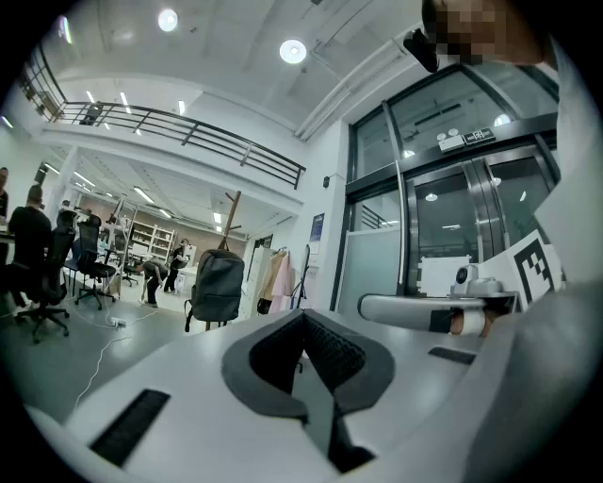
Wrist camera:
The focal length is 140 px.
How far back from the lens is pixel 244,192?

2.489 metres

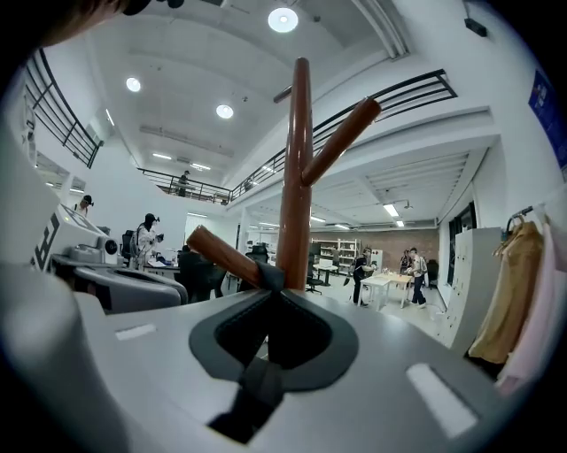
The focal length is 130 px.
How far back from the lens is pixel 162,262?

1.821 metres

